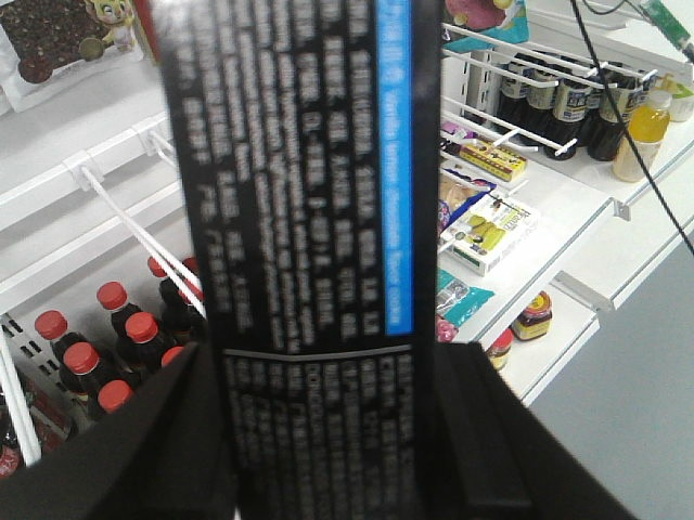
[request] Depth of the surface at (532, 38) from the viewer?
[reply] 98.8 centimeters.
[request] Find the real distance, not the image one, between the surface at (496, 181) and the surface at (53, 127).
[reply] 74.9 centimeters.
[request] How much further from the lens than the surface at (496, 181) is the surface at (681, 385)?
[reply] 20.2 centimeters.
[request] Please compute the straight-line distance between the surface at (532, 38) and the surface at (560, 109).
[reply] 15.2 centimeters.
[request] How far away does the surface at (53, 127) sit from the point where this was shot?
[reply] 56.3 centimeters.
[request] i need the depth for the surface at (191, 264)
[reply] 78.6 centimeters.
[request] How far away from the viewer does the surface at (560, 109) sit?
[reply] 104.9 centimeters.
